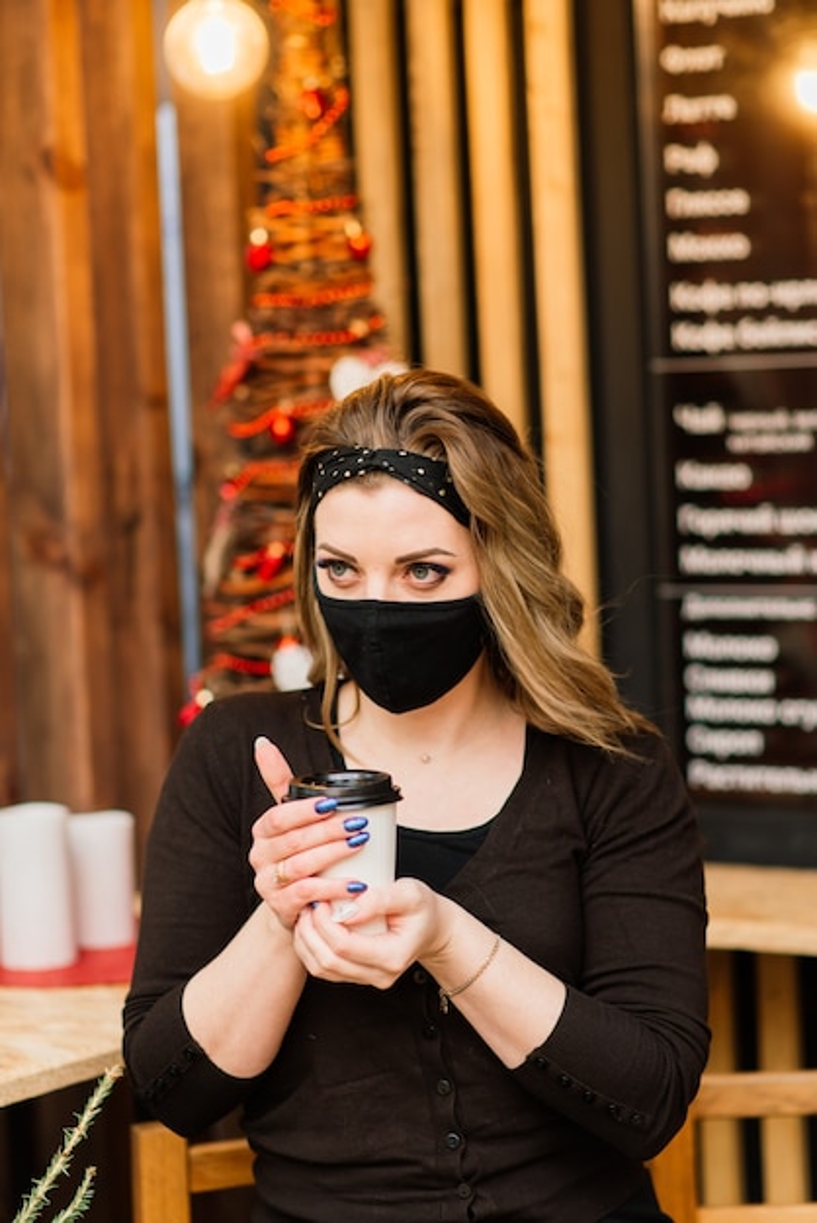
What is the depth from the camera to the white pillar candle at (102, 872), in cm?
424.0
